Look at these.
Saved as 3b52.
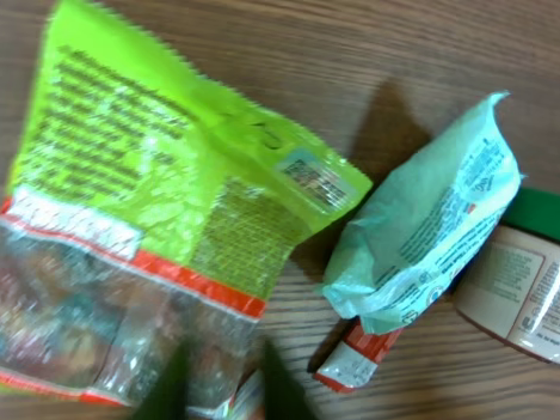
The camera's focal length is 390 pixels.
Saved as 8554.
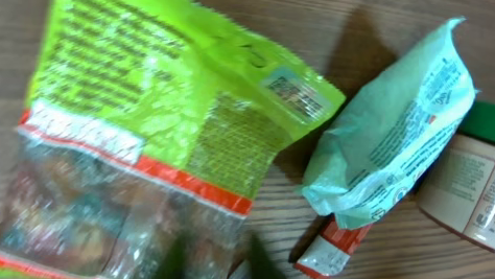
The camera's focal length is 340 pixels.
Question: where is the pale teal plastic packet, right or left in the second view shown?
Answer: right

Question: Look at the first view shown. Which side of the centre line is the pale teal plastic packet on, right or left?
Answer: right

